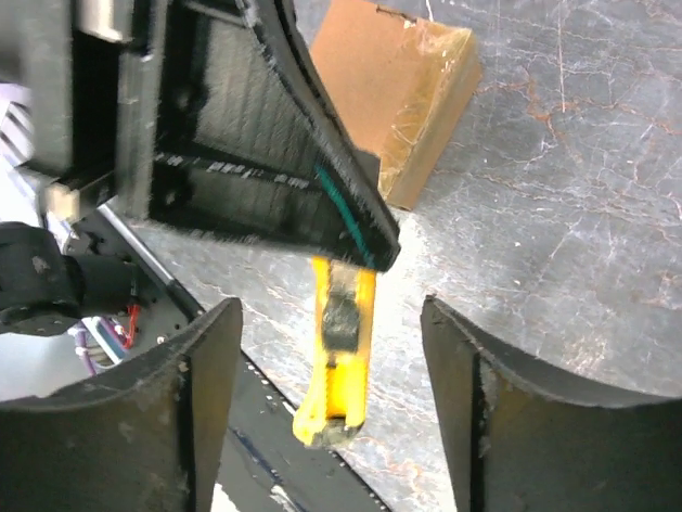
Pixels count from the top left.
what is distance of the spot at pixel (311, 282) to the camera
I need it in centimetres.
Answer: Depth: 36.0 centimetres.
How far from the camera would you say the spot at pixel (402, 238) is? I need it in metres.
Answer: About 0.326 metres.
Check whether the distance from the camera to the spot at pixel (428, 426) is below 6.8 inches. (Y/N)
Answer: N
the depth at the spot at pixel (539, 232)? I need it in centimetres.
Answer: Estimated at 28.6 centimetres.
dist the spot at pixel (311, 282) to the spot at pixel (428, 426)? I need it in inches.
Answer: That's roughly 5.7 inches.
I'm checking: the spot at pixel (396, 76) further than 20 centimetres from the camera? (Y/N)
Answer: Y
